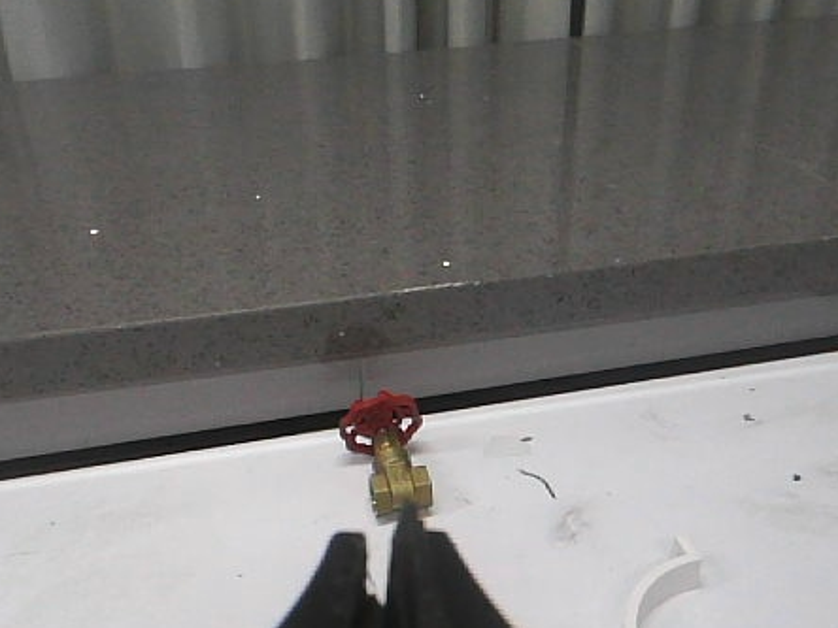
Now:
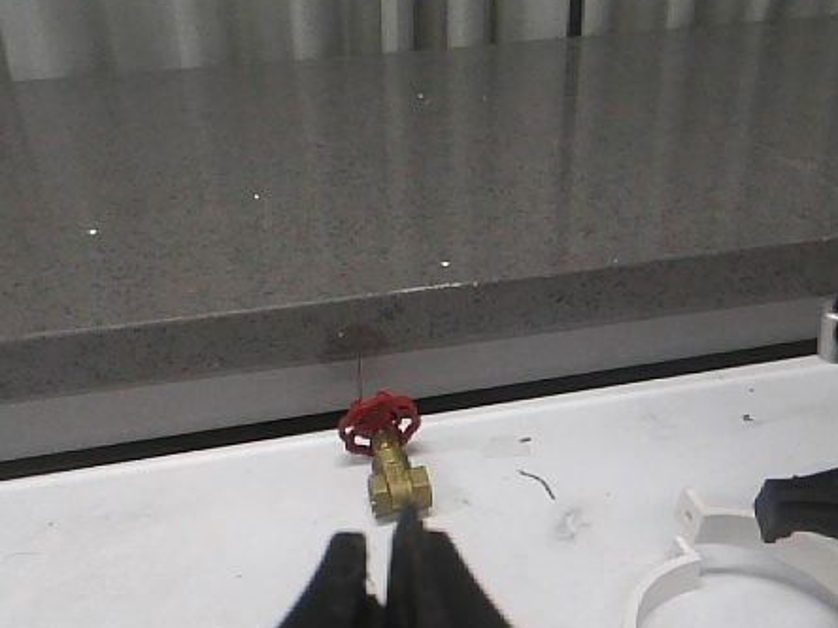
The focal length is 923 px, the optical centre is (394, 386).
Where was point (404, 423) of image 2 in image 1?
[405, 422]
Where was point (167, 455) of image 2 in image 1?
[167, 455]
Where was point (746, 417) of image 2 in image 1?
[747, 417]
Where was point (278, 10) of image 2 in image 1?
[280, 10]
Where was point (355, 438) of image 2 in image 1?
[356, 437]
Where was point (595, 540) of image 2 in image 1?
[596, 539]
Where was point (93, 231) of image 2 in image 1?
[94, 230]
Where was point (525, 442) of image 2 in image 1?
[526, 441]
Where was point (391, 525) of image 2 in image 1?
[391, 524]
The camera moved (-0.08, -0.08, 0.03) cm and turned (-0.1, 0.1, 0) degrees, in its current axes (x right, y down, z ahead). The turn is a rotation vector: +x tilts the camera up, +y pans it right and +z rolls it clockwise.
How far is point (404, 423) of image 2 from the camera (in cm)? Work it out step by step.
Match in image 1: (405, 422)
Lens distortion: small
Corrected for the turn = (405, 422) rotated by (0.1, -0.1, 0) degrees = (403, 420)
Disparity in y = 420 - 423 = -3 px, too small to triangulate
Depth: about 61.7 cm
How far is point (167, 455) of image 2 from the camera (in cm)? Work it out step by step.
Match in image 1: (167, 455)
Lens distortion: small
Corrected for the turn = (167, 455) rotated by (0.1, -0.1, 0) degrees = (165, 453)
Disparity in x = 165 - 167 = -2 px, too small to triangulate
Depth: about 59.5 cm
